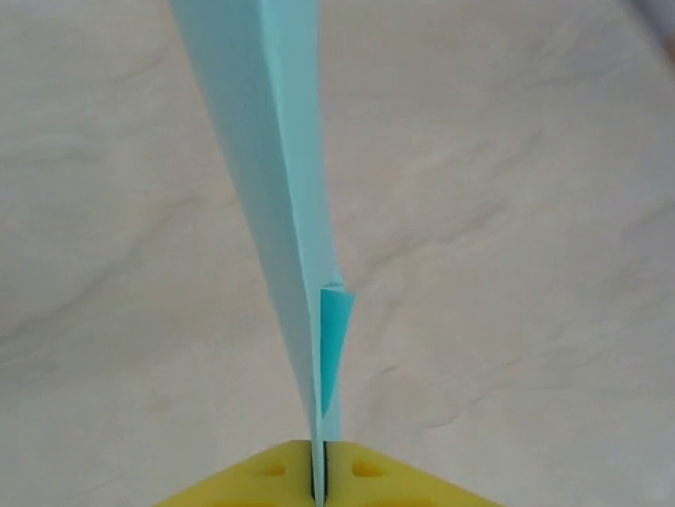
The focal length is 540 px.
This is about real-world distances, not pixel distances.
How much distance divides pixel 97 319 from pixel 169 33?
0.259 metres

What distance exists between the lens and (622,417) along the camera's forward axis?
1.336ft

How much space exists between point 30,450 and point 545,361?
1.154ft

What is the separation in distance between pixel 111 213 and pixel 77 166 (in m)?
0.045

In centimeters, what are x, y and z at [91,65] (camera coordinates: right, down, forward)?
(-19.4, -14.8, 41.6)

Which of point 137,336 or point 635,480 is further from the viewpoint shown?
point 635,480

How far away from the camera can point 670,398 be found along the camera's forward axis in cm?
42.8

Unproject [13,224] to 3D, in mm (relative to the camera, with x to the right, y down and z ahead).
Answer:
(-213, -19, 343)

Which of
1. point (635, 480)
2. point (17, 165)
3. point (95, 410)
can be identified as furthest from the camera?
point (635, 480)

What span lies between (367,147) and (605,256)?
0.230 meters

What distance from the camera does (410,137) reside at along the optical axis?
47.6 centimetres

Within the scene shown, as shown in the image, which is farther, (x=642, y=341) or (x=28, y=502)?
(x=642, y=341)

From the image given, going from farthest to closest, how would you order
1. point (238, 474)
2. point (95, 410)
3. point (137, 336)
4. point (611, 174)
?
point (611, 174)
point (137, 336)
point (95, 410)
point (238, 474)

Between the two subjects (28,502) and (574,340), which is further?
(574,340)

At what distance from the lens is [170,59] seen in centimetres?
44.1

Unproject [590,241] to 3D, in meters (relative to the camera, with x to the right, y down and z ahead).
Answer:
(0.223, -0.010, 0.481)

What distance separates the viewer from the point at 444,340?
1.292 ft

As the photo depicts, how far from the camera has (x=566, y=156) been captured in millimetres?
522

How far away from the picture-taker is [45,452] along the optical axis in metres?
0.289

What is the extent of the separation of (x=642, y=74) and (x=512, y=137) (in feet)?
0.759

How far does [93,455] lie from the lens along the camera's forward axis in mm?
296

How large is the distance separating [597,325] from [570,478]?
0.422ft

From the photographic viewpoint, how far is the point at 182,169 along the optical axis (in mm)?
397
